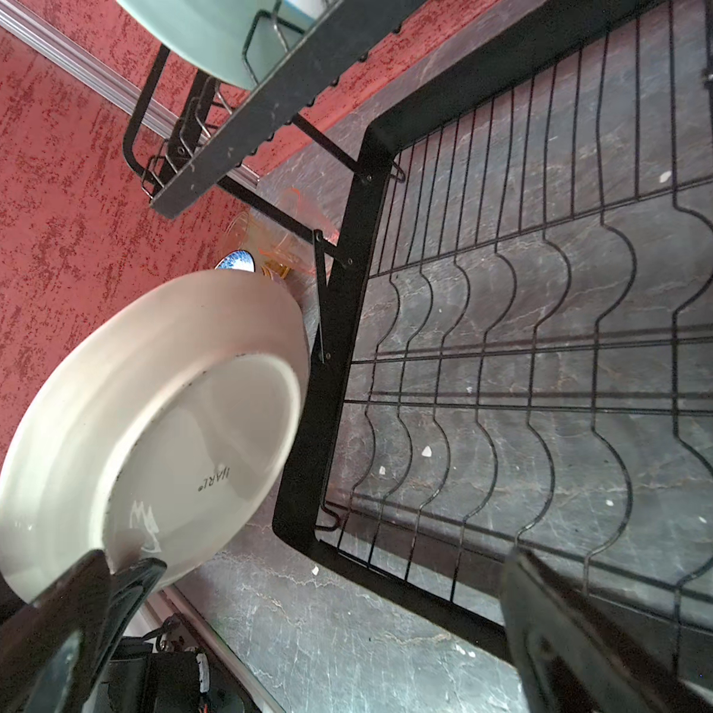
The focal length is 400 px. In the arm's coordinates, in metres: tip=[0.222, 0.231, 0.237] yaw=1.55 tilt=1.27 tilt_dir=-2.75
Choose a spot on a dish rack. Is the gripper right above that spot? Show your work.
Dish rack: at (542, 387)
Where the gripper would land: (628, 607)
Offset right in the picture ≈ -0.001 m
Offset up in the picture ≈ 0.121 m
Picture right, in the arm's axes = (cos(yaw), sin(yaw)) = (cos(1.55), sin(1.55)) = (0.021, 1.000)
Picture up, in the arm's axes = (-sin(yaw), cos(yaw)) = (-1.000, 0.021)
Move = offset right * picture right + offset up * picture up = -0.001 * (0.021, 1.000) + 0.121 * (-1.000, 0.021) = (-0.121, 0.002) m
Goal = tip + move = (0.222, 0.231) + (-0.121, 0.002) = (0.101, 0.233) m
Distance to move = sqrt((-0.121)^2 + 0.002^2) = 0.121 m
Lined up (within 0.02 m)? 0.121 >= 0.02, so no
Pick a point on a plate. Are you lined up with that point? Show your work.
Plate: at (147, 434)
Where the gripper would land: (628, 607)
Offset right in the picture ≈ -0.082 m
Offset up in the picture ≈ 0.056 m
Picture right, in the arm's axes = (cos(yaw), sin(yaw)) = (cos(1.55), sin(1.55)) = (0.021, 1.000)
Picture up, in the arm's axes = (-sin(yaw), cos(yaw)) = (-1.000, 0.021)
Move = offset right * picture right + offset up * picture up = -0.082 * (0.021, 1.000) + 0.056 * (-1.000, 0.021) = (-0.058, -0.081) m
Goal = tip + move = (0.222, 0.231) + (-0.058, -0.081) = (0.164, 0.150) m
Distance to move = sqrt((-0.058)^2 + (-0.081)^2) = 0.100 m
Lined up (within 0.02 m)? 0.100 >= 0.02, so no
